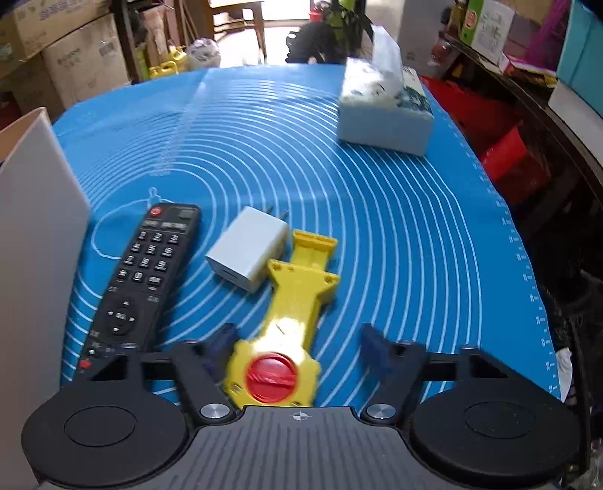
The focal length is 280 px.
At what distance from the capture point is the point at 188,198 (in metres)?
0.220

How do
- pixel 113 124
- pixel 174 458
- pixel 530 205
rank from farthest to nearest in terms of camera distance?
pixel 530 205
pixel 113 124
pixel 174 458

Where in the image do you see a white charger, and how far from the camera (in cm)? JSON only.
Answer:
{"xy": [249, 247], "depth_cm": 16.9}

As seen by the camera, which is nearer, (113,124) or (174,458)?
(174,458)

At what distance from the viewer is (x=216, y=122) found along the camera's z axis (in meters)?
0.280

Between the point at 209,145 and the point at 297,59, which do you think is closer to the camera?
the point at 209,145

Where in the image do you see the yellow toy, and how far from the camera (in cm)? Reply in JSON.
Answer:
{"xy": [292, 320], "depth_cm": 13.3}

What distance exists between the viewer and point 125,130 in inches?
11.30

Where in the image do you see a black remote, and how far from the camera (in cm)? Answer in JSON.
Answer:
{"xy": [144, 271], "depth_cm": 16.4}

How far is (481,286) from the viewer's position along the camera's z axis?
0.180 m

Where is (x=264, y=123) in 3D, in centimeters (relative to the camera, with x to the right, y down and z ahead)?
(-3.9, -15.3, 27.6)

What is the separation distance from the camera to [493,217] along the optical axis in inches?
8.46

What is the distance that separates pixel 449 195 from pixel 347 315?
152 millimetres

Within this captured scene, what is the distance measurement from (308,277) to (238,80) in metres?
0.346

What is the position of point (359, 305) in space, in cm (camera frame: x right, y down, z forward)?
(3.7, 2.5, 17.4)

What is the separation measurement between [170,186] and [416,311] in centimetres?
22.6

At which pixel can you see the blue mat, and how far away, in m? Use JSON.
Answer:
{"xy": [377, 226], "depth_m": 0.206}

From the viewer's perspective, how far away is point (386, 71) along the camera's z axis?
7.14 inches

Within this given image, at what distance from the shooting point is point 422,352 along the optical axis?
0.087 meters

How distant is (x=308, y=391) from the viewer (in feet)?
0.369

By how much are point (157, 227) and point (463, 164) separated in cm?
29.6
